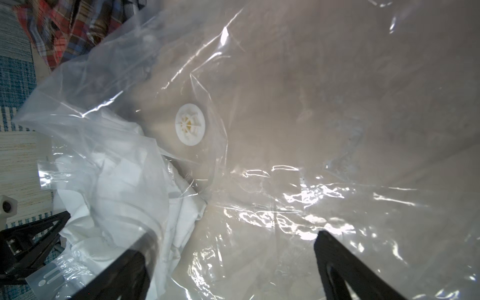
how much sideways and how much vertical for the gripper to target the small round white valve Left 2.8 inches, then up 0.6 inches.
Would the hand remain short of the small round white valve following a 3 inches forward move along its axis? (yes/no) Yes.
